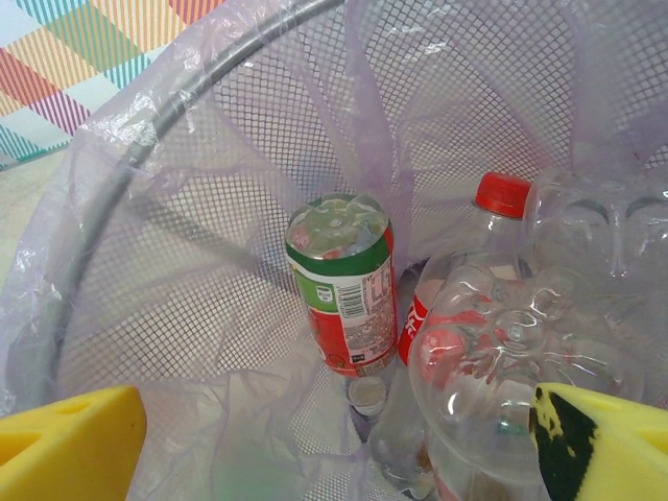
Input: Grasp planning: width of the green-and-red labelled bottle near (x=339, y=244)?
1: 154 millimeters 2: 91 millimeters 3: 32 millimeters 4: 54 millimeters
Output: 4
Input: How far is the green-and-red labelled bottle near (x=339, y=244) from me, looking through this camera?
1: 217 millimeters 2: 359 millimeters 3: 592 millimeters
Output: 1
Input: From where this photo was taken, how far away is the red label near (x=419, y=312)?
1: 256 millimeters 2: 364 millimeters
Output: 1
